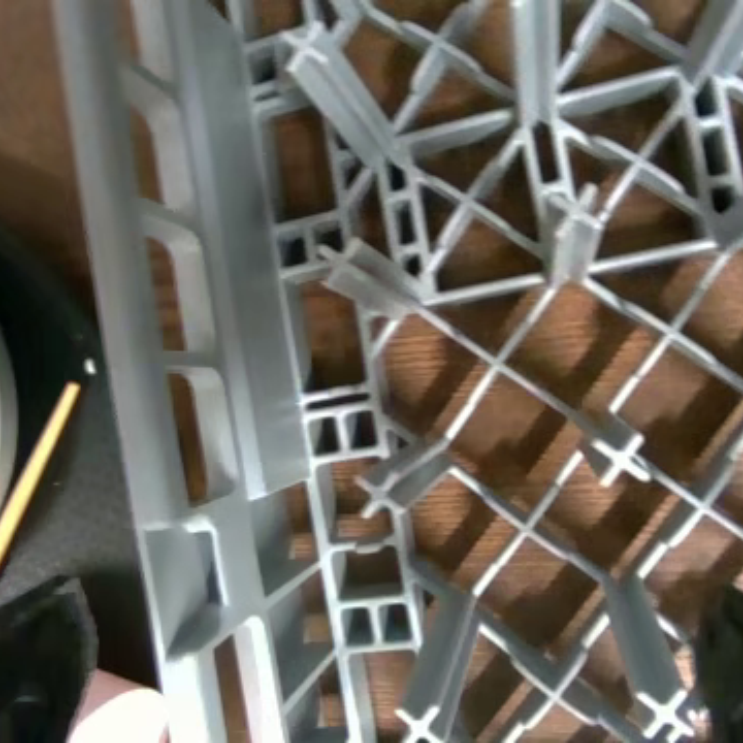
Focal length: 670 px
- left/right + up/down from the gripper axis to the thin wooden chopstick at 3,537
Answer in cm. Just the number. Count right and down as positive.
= (-16, 11)
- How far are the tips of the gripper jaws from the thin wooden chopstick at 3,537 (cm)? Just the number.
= 25
